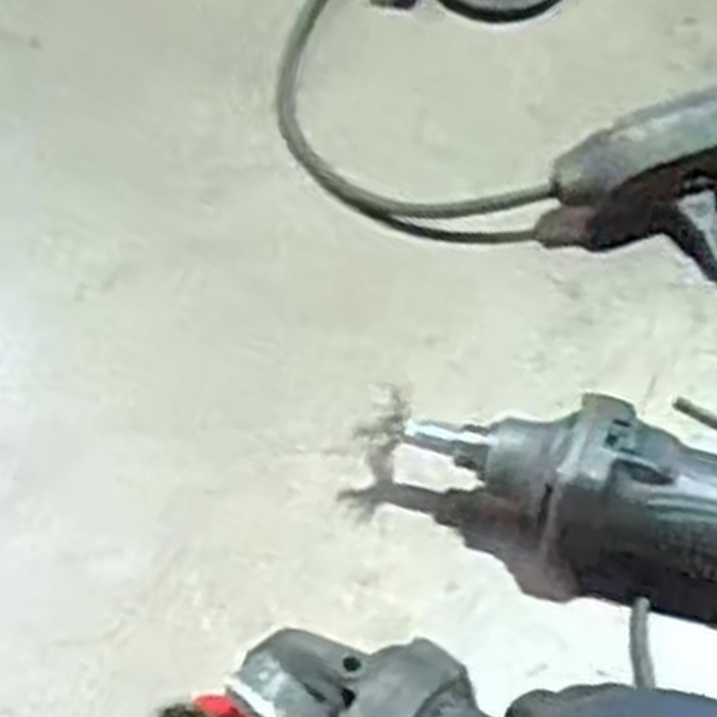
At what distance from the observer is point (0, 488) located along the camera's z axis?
0.698 metres

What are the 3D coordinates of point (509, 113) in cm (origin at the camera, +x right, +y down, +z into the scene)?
(9.0, -14.2, 81.5)

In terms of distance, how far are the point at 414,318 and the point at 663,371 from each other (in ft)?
0.447

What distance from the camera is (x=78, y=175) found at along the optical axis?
81.6 cm

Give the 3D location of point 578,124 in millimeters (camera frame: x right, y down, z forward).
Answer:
(128, -135, 800)

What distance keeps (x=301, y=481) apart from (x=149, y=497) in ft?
0.252

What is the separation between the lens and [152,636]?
0.643 meters

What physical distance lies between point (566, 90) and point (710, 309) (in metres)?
0.181

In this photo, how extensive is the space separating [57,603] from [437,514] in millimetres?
187

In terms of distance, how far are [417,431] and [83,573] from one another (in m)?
0.177

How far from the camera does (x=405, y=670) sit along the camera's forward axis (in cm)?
55.0

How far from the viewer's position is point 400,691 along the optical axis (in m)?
0.544

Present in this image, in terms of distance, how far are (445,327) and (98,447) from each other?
0.192m

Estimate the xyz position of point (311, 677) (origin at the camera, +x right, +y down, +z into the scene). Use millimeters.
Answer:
(-20, 131, 552)

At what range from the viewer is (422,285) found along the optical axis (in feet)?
2.447

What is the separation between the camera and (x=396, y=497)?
0.672 meters

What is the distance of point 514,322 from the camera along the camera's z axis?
2.376 ft

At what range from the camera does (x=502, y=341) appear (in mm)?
719
